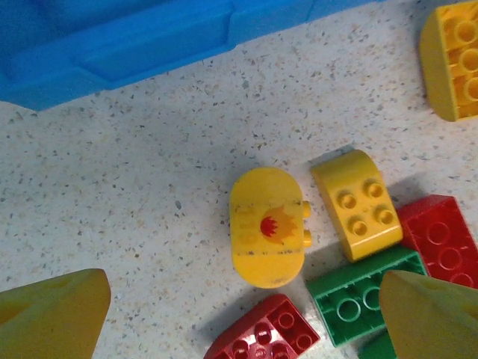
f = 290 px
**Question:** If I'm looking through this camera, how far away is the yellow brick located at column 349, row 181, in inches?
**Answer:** 6.5 inches.

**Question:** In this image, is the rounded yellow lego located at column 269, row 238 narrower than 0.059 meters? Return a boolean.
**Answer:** True

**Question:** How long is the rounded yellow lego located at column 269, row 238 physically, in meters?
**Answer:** 0.062 meters.

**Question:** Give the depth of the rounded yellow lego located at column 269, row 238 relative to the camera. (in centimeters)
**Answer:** 15.1 centimeters.

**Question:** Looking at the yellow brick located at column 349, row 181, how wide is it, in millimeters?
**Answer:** 34 millimeters.

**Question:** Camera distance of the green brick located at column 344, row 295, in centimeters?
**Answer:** 16.3 centimeters.

